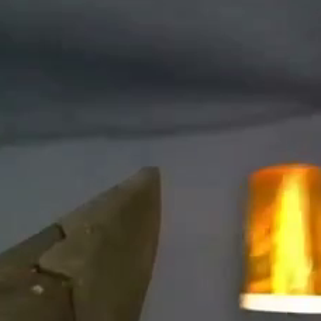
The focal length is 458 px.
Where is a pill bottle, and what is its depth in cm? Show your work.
Location: (290, 238)
Edges: (292, 164), (292, 312)
Size in pixels = 312 − 164 = 148 px
Real size ≈ 7.3 cm
Distance from the camera = focal length × real size ÷ size in pixels = 458 × 7.3 ÷ 148 = 22.6 cm
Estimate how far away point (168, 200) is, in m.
0.261
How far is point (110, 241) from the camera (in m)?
0.071
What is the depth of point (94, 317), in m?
0.066
